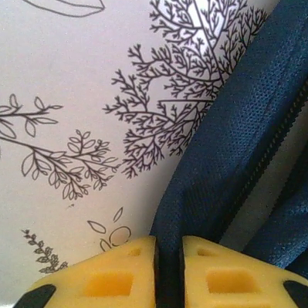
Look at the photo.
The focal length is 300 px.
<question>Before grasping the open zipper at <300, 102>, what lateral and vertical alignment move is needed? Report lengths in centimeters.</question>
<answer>4.2 centimetres right and 4.1 centimetres up should do it.</answer>
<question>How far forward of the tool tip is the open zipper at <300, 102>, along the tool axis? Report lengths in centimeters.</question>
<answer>Approx. 2.2 centimetres.</answer>
